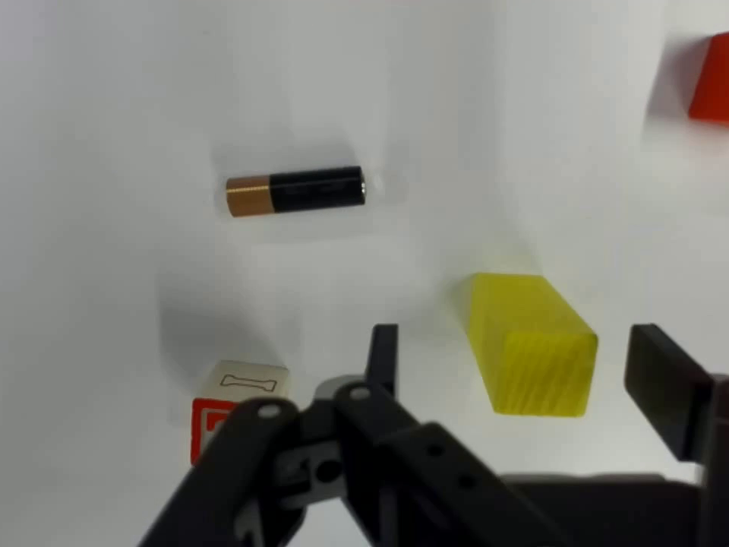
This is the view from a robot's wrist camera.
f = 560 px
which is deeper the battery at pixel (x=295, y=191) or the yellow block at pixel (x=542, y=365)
The battery
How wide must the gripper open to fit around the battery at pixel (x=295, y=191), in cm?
1.3 centimetres
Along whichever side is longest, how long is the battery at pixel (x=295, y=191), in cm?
4.6 centimetres
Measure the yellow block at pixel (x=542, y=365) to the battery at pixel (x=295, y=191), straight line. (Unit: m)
0.097 metres
